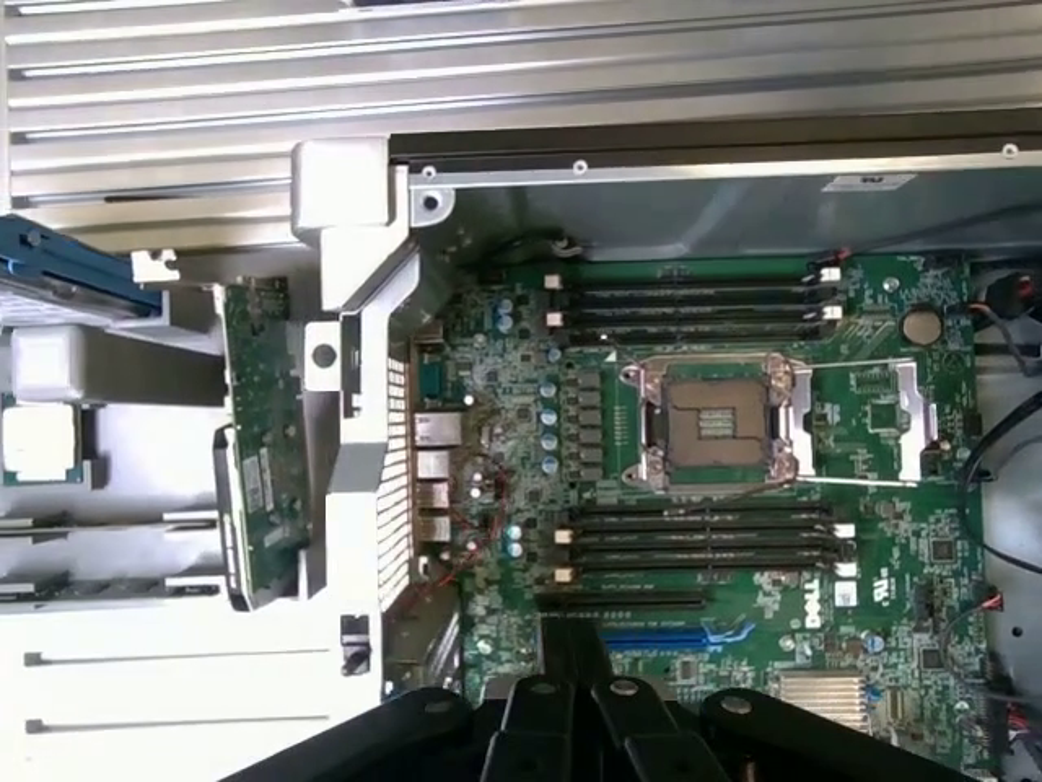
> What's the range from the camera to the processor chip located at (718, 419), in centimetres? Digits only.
35.3
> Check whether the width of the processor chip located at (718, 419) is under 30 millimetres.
Nope.
